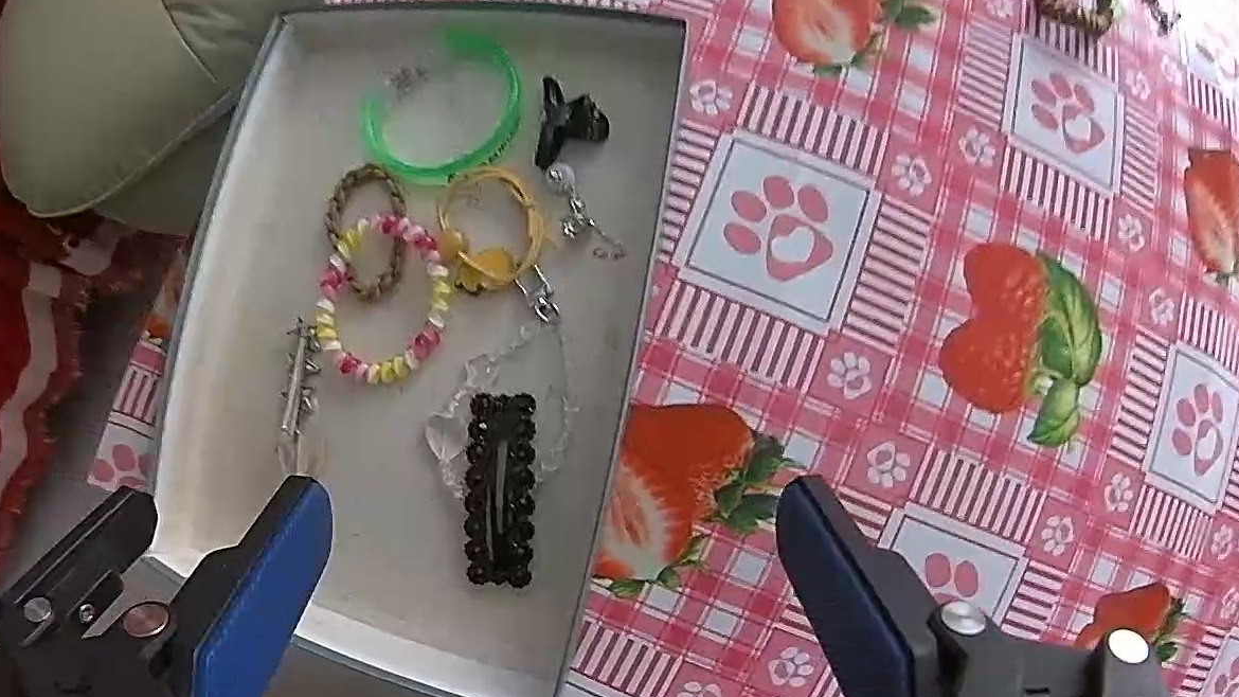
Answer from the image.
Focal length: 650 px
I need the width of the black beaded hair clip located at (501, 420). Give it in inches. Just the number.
1.1
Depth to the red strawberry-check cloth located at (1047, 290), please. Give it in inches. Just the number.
9.3
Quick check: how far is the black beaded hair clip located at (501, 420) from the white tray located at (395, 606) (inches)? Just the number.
4.0
